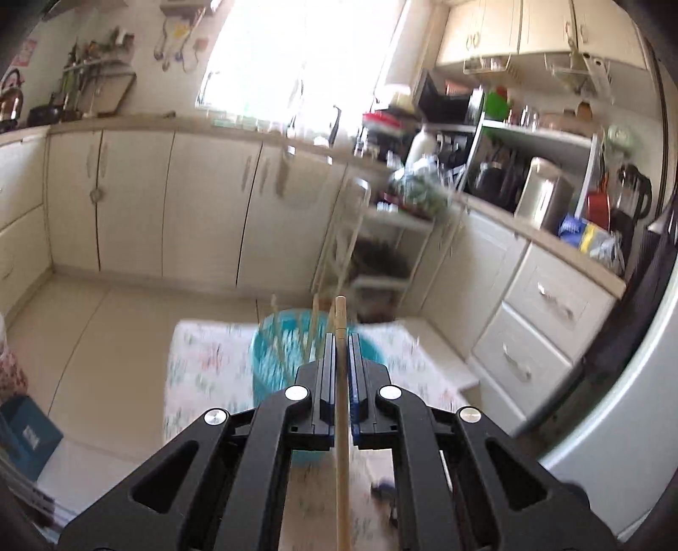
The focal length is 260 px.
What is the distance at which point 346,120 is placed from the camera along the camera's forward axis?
155.3cm

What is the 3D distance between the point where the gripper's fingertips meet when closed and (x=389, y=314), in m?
1.222

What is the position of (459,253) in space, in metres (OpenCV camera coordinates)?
(0.502, -0.092, 0.980)

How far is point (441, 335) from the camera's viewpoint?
103.4 cm

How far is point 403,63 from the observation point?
56.14 inches

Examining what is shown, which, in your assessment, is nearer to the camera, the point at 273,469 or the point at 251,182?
the point at 273,469

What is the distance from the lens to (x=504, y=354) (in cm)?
72.4

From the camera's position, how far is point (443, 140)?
1195mm

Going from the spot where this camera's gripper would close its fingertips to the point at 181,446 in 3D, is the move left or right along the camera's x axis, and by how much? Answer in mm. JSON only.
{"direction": "left", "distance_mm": 42}

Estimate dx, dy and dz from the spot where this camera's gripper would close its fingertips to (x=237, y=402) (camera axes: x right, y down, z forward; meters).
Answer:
(-0.140, 0.145, 0.195)

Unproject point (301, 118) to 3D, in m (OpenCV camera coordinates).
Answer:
(-0.227, -1.021, 1.467)

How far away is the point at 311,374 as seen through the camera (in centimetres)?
9.2

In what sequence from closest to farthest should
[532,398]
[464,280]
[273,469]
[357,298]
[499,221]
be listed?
[273,469] < [532,398] < [499,221] < [464,280] < [357,298]

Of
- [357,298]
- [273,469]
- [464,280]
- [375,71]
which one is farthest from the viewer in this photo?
[375,71]

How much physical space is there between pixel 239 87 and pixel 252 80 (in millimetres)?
97

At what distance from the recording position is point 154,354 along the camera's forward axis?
0.786m

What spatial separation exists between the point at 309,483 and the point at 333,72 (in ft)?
6.531

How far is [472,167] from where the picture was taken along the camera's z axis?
111.0 centimetres

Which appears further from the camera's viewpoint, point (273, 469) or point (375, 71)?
point (375, 71)

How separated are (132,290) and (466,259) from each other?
1.537m

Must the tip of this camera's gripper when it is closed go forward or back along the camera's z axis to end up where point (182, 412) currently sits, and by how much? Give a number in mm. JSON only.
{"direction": "forward", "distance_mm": 141}

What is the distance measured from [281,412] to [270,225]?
1118mm

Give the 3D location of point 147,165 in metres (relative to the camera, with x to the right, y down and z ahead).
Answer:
(-0.780, -0.459, 0.800)

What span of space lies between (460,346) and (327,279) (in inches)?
26.24

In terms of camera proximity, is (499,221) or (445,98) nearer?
(499,221)

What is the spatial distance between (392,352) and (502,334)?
49.6 cm

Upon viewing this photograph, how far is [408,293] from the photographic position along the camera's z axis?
1.275 m
